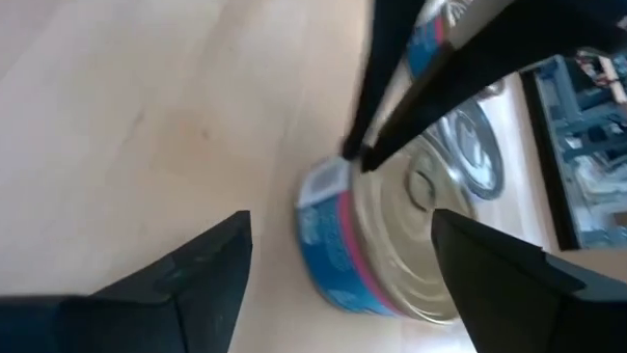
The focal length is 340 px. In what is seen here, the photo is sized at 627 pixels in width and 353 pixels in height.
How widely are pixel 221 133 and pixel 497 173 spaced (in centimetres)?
19.1

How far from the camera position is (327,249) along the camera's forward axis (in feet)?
0.44

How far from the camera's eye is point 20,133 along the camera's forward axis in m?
0.10

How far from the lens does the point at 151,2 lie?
136mm

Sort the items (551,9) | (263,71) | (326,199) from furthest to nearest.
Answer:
(263,71) > (326,199) > (551,9)

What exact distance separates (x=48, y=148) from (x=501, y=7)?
13.6cm

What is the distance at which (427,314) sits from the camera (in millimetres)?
128

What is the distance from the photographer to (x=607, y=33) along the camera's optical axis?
0.296 feet

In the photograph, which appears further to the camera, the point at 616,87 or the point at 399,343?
the point at 616,87

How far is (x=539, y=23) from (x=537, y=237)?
335 millimetres

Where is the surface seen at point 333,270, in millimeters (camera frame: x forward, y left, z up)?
(135, -8, -38)

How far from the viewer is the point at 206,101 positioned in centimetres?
14.0

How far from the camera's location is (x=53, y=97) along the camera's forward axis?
0.10 m

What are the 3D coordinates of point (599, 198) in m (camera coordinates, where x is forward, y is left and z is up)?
(3.368, -2.882, -0.225)

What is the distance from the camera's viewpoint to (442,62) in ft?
0.33

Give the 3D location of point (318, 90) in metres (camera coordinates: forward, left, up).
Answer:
(0.190, -0.003, 0.049)

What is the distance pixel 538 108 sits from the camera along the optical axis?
46.8 centimetres

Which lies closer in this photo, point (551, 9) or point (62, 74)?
point (551, 9)

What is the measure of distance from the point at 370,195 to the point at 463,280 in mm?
48

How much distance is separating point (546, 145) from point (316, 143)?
40.7cm

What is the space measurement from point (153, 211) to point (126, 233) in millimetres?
11

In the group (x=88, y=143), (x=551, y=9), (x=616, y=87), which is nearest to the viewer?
(x=551, y=9)

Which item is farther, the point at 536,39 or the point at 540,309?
the point at 536,39
